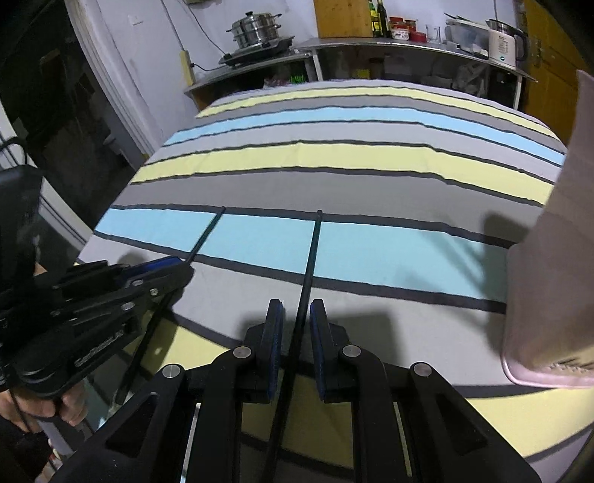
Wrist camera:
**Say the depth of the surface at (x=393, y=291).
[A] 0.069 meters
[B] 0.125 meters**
B

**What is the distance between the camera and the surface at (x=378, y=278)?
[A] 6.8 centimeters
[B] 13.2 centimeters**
B

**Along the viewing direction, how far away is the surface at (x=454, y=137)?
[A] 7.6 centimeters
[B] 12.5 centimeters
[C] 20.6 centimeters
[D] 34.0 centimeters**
C

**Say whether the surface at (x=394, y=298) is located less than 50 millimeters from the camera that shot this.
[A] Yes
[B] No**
B

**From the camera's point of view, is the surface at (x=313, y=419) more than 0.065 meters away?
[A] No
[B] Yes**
B

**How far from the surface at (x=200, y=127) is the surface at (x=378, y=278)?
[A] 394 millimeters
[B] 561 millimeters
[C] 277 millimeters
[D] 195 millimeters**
A

